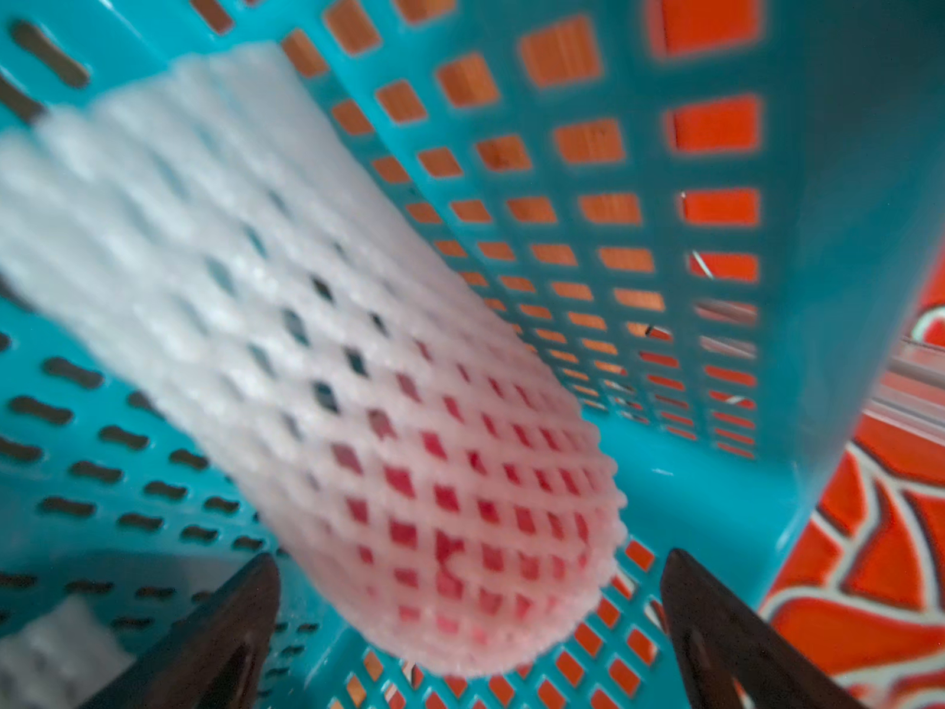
The blue basket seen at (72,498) closer than 2 inches to the fingertips?
Answer: No.
